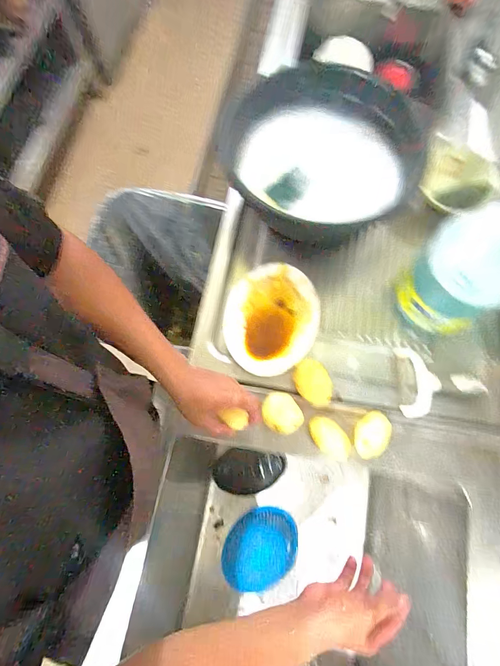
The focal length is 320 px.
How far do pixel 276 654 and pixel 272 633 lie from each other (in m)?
0.02

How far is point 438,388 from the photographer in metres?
0.56

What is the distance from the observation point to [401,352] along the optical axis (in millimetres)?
592

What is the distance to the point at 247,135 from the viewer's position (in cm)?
81.9

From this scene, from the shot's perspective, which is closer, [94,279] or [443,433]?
[94,279]

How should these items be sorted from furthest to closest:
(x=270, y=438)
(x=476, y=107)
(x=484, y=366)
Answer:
1. (x=476, y=107)
2. (x=484, y=366)
3. (x=270, y=438)

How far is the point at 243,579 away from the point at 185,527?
22.1cm

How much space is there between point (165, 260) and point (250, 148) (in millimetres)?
425

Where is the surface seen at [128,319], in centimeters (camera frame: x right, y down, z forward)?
(-17.5, -1.9, 46.2)

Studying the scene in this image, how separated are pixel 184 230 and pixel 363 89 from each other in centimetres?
55.0

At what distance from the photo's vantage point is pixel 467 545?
52.9 cm

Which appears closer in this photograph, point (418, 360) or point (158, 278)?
point (418, 360)

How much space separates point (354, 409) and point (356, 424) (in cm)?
3.0

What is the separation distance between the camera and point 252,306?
0.63 meters

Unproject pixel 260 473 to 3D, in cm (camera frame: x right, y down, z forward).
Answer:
(3.4, 45.3, 100.5)

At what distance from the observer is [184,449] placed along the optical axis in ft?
3.43

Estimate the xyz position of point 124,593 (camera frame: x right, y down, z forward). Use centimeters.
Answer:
(-18.2, 37.9, 45.7)

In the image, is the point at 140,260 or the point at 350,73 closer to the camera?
the point at 350,73

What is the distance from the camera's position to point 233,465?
1028 millimetres

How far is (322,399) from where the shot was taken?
1.833 ft

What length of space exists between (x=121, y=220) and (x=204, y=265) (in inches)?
10.92

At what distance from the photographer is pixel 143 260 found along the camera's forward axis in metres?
1.05

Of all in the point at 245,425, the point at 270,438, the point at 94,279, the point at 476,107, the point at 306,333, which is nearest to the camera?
the point at 94,279
